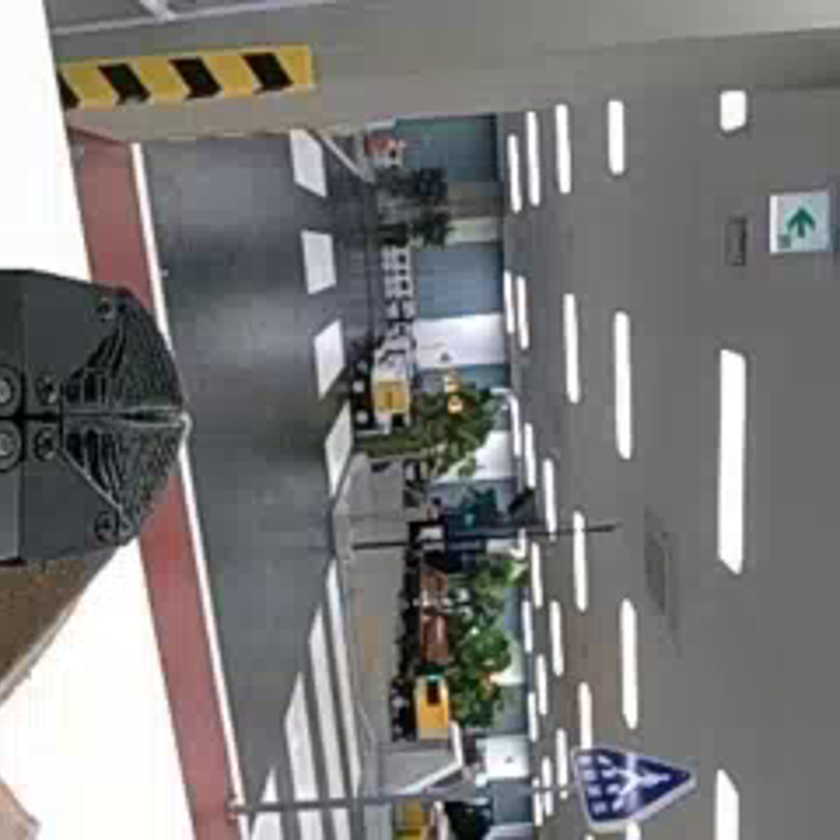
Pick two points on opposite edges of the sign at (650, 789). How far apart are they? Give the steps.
True size ≈ 48.7 cm
Edges: (579, 789), (694, 789)
Size in the image = 694 − 579 = 115 px
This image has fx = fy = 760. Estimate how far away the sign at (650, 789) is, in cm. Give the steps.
Distance from the camera = focal length × true size ÷ size in the image = 760 × 48.7 ÷ 115 = 321.8 cm
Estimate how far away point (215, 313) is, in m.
3.821
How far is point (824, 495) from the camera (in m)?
3.307
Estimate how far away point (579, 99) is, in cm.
256.6
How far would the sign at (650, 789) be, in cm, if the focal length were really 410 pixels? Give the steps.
Distance from the camera = focal length × true size ÷ size in the image = 410 × 48.7 ÷ 115 = 173.6 cm
